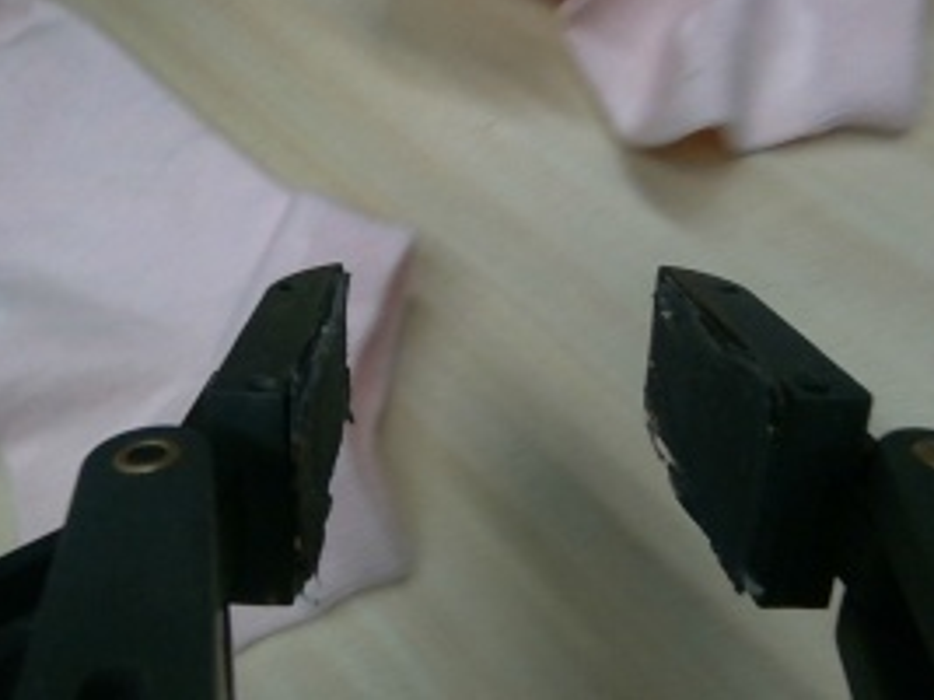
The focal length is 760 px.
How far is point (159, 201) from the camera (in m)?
0.171
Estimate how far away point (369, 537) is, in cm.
13.6
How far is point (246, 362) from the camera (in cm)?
7.5
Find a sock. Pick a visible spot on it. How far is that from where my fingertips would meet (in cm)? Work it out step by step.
Where the fingertips would meet: at (492, 323), depth: about 11.2 cm
Sock: at (40, 211), depth: about 17.6 cm
Forward = object depth - fingertip depth = 17.6 - 11.2 = 6.4 cm
Right of the fingertips: about -10.0 cm
Down from the fingertips: about -2.2 cm
Distance = sqrt(forward^2 + right^2 + down^2) = sqrt(6.4^2 + (-10.0)^2 + (-2.2)^2) = 12.1 cm
